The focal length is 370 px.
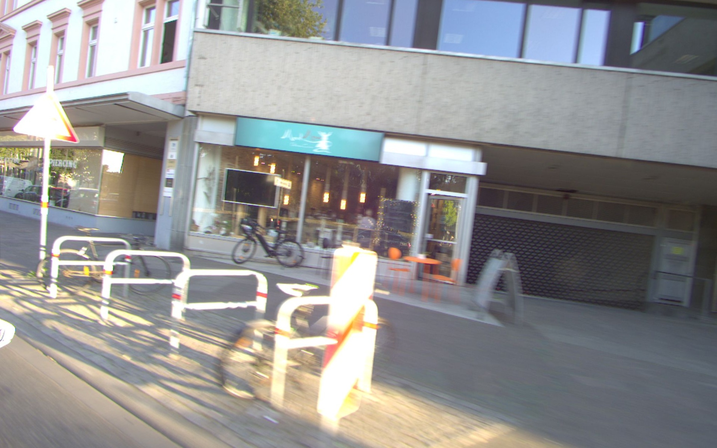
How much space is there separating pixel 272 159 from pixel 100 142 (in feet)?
19.1

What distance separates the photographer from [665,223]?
11.4 metres

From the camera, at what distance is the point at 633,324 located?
7.35 meters

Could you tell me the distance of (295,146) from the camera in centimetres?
921

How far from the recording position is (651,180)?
9.92 meters

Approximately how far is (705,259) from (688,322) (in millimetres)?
3884

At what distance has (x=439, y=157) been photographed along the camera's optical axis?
925 cm

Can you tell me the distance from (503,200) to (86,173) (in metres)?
14.4

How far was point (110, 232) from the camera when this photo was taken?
12.7 m

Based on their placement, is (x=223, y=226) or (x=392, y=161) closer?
(x=392, y=161)

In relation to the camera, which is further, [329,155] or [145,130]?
[145,130]

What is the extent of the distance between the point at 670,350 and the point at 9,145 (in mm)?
23400

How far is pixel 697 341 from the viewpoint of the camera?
258 inches

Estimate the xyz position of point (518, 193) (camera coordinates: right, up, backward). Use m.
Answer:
(5.12, 1.28, -11.94)

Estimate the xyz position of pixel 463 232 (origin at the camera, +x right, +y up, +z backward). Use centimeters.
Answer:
(260, 4, -923)

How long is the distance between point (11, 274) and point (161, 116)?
5338mm

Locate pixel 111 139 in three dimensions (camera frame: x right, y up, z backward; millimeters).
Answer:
(-8390, 3074, -12426)

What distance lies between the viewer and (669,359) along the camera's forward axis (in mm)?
5205

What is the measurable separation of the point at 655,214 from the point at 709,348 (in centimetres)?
826

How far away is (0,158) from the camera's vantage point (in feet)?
56.4

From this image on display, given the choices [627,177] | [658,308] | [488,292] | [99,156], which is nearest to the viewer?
[488,292]

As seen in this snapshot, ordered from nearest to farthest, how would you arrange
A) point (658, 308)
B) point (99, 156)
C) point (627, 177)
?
point (627, 177), point (658, 308), point (99, 156)

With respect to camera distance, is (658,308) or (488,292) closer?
(488,292)
